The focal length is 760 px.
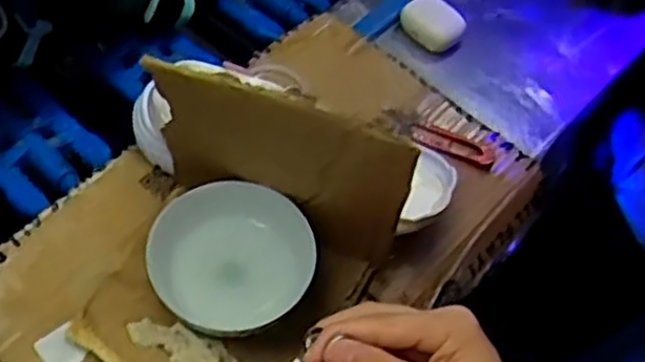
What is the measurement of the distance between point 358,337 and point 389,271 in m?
0.184

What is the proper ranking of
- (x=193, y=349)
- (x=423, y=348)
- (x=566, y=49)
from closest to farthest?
(x=423, y=348), (x=193, y=349), (x=566, y=49)

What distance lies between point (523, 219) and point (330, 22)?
0.249m

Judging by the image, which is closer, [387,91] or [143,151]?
[143,151]

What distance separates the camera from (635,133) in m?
0.865

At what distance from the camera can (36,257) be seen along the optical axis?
563mm

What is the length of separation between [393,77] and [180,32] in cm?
23.6

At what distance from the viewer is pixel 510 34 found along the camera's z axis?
76.3 cm

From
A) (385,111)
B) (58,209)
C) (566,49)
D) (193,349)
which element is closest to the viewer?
(193,349)

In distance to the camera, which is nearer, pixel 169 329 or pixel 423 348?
pixel 423 348

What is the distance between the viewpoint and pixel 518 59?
74.7cm

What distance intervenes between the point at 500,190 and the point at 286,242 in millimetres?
196

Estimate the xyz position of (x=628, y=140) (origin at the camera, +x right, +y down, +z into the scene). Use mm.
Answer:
(339, -45, 871)

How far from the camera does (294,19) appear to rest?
78.8 cm

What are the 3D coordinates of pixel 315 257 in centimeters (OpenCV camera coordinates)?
(-0.5, 5.2, 52.2)

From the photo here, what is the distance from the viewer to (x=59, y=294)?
548mm

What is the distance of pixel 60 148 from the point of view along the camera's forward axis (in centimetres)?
67.3

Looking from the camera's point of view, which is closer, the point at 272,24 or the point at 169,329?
the point at 169,329

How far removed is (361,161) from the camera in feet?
1.492

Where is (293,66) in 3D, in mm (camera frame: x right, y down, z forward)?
(-26, -103, 688)

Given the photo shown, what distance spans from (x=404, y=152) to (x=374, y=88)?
0.242 meters

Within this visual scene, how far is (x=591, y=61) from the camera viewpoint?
755 mm

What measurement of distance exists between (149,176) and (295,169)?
163 mm
